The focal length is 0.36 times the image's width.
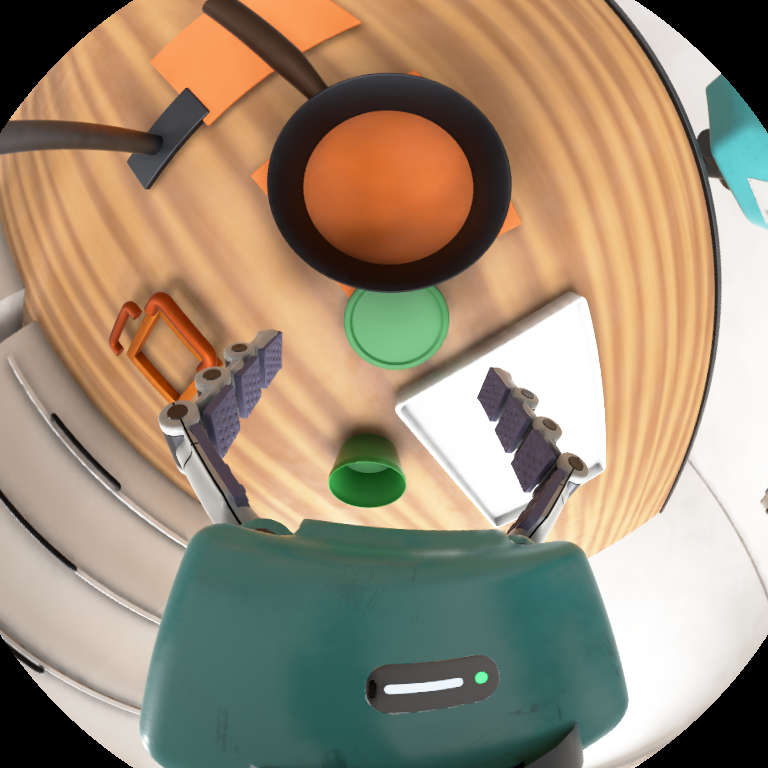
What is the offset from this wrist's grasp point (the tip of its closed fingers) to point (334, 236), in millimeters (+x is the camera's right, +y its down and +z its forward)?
(-37, -97, 30)

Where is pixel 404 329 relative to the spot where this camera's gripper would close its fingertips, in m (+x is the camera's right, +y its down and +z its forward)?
(0.015, -0.033, 0.068)

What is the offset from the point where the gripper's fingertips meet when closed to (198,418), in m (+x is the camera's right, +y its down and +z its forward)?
(-0.061, 0.021, -0.075)

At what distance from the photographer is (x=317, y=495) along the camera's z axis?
13.57 inches

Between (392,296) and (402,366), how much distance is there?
0.199 feet

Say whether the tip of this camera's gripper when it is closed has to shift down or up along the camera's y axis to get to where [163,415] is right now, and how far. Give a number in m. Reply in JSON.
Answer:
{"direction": "down", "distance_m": 0.020}

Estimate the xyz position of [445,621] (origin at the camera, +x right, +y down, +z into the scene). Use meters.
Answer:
(0.009, 0.035, 0.030)

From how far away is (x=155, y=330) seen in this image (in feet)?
0.703

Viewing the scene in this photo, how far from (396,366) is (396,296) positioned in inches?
2.36

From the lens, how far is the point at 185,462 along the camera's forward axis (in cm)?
6.6

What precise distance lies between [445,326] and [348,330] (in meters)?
0.078

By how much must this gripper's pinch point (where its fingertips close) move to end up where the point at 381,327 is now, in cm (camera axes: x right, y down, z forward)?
(-0.3, -3.5, 6.7)

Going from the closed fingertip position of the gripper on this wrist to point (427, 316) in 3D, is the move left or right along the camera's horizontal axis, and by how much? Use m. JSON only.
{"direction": "right", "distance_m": 0.033}

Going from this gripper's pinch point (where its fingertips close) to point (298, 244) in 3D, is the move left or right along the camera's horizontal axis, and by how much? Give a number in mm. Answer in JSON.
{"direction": "left", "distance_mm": 55}

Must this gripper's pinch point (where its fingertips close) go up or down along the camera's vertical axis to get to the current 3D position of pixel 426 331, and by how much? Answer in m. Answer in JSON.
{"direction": "up", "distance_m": 0.032}

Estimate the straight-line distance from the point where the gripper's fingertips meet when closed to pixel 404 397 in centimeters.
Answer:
9.6

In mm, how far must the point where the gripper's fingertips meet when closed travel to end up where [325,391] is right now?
122

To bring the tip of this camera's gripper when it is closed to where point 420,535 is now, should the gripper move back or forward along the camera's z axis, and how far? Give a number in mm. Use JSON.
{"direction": "back", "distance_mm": 101}

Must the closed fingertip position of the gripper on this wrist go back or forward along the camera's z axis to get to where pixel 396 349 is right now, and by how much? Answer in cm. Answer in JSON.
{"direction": "forward", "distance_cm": 7.8}

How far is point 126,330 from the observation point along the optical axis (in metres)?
0.211
